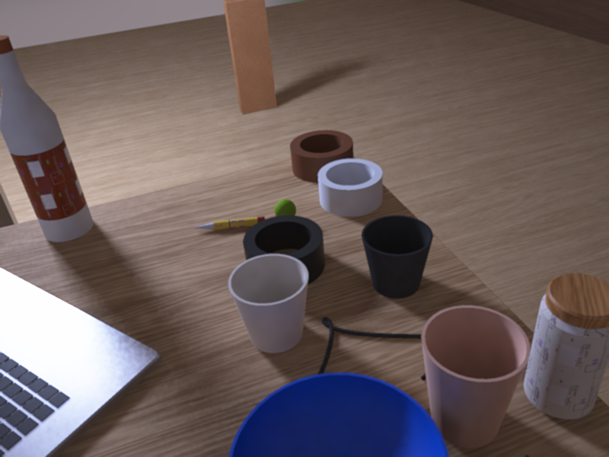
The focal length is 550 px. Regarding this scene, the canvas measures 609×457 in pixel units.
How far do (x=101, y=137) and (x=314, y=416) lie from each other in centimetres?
254.1

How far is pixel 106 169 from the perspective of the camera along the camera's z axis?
2.47 m

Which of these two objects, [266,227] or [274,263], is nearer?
[274,263]

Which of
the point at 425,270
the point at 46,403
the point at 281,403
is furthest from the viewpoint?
the point at 425,270

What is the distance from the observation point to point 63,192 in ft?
2.71

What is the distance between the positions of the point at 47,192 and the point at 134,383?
359 mm

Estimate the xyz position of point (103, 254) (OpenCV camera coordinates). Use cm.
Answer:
(-30.0, 3.8, 82.6)

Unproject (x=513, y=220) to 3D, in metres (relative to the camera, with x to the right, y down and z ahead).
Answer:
(0.715, -0.027, 1.896)

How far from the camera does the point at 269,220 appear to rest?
777 mm

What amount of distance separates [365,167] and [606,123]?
6.625 ft

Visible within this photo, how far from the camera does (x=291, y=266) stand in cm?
64.4

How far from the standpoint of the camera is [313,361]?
2.032 feet

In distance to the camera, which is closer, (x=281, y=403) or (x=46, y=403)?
(x=281, y=403)

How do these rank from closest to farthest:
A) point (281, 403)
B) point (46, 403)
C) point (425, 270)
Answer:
point (281, 403) → point (46, 403) → point (425, 270)

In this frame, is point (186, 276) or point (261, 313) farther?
point (186, 276)

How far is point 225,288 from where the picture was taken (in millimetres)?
737

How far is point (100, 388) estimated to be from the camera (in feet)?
1.96

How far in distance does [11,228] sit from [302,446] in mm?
649

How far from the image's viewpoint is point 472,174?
7.135ft

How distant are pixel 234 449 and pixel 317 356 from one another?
171 millimetres

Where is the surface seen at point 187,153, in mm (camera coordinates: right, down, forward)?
(-536, -344, 2541)

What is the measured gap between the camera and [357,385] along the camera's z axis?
537mm

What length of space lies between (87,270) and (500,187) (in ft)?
5.48
